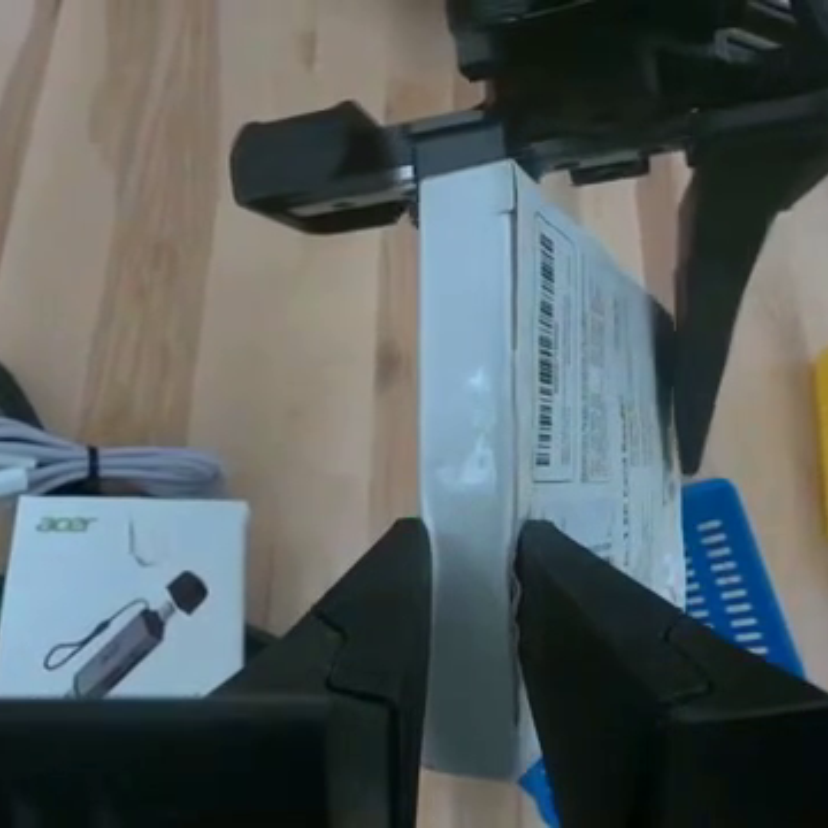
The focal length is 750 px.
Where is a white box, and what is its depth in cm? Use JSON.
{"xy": [125, 585], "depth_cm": 27.0}
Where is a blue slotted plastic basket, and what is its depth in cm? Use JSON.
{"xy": [727, 583], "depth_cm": 37.4}
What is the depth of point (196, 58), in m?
0.405
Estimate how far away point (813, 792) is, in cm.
4.1
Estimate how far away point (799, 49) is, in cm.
14.8
